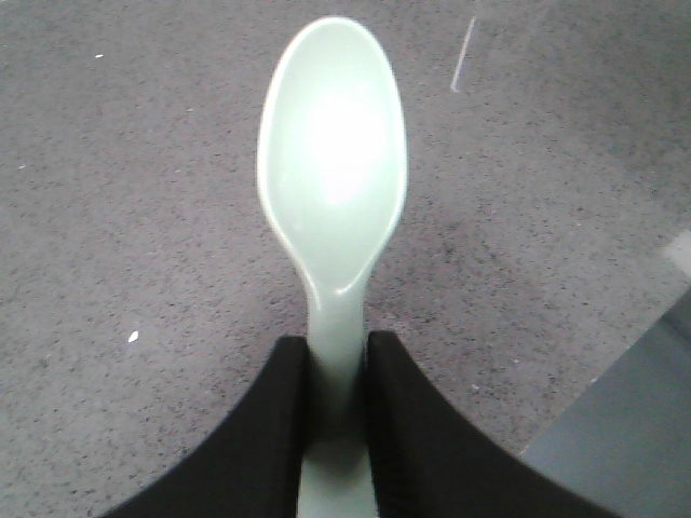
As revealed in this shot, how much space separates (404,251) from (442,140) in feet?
0.413

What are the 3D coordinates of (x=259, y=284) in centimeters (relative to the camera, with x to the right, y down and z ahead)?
(-6.2, 4.0, 44.0)

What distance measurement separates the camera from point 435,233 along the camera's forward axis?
1.519 ft

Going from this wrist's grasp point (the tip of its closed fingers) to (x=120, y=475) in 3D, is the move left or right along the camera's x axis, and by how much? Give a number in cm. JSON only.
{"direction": "left", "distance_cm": 15.0}

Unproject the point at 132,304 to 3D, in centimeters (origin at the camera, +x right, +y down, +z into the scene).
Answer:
(-16.3, 5.5, 43.1)

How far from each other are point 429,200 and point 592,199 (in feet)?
0.475

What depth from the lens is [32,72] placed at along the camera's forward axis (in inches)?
21.58

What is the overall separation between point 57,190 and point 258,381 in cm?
46.0

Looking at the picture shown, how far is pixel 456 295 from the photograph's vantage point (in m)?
0.437

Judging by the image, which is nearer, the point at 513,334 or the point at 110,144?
the point at 513,334

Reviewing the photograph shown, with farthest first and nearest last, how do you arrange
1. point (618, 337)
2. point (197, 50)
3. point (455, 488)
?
point (197, 50), point (618, 337), point (455, 488)

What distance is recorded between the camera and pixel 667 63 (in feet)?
1.816

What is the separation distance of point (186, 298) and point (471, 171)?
0.909 feet

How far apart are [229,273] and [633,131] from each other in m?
0.401

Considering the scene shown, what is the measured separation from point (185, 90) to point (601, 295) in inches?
16.84

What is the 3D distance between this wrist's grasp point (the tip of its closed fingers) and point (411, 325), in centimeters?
31.3

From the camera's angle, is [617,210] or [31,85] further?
[31,85]

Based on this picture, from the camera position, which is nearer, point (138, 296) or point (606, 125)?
point (138, 296)

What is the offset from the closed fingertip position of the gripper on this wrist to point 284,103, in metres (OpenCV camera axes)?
(-0.012, -0.061, 0.005)

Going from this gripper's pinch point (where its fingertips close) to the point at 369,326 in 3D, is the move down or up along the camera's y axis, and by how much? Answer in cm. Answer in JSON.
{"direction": "down", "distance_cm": 4.1}

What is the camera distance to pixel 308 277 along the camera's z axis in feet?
0.403

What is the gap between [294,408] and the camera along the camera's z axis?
8.7 cm

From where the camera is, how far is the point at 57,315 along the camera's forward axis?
1.401 ft

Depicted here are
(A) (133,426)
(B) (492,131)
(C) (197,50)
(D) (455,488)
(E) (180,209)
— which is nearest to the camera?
(D) (455,488)

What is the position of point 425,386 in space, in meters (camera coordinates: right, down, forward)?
(0.016, 0.026, 0.092)

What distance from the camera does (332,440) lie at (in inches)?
4.45

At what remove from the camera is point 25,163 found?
0.497 m
